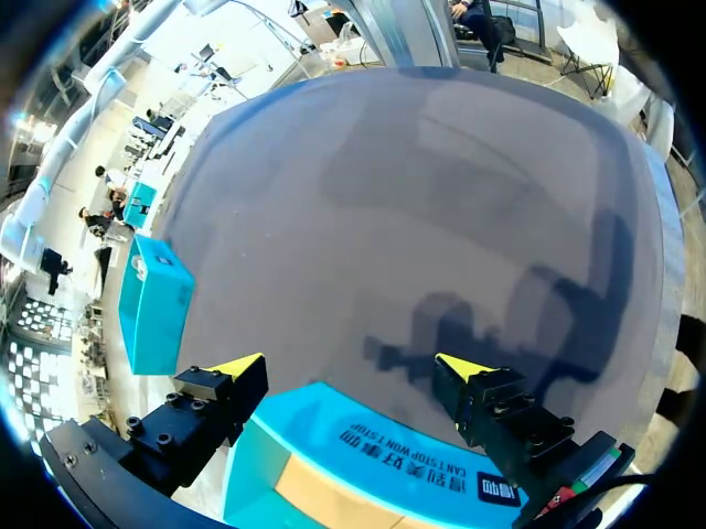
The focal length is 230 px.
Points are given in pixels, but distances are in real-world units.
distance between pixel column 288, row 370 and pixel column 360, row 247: 21.2 cm
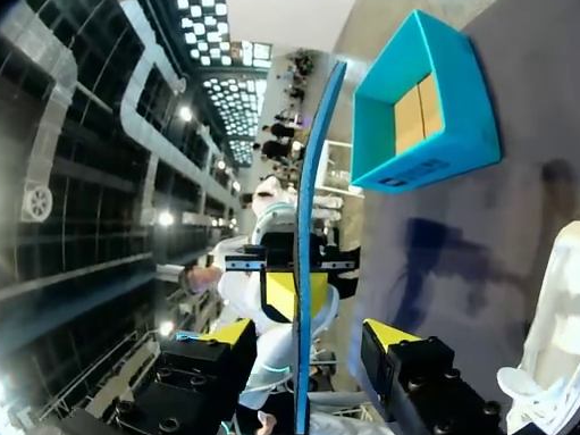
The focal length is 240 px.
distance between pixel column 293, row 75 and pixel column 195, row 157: 408.4 cm
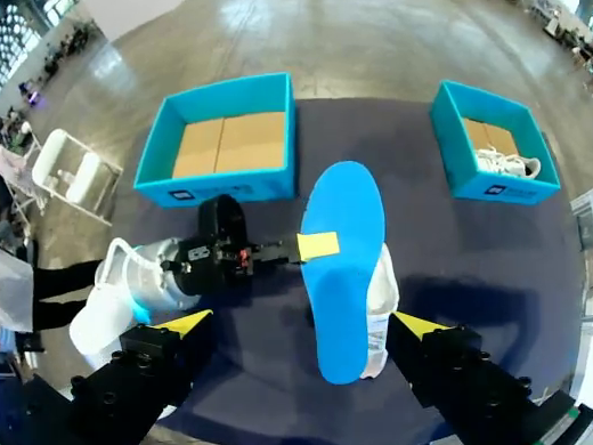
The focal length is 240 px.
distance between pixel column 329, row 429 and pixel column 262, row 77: 86.9 cm
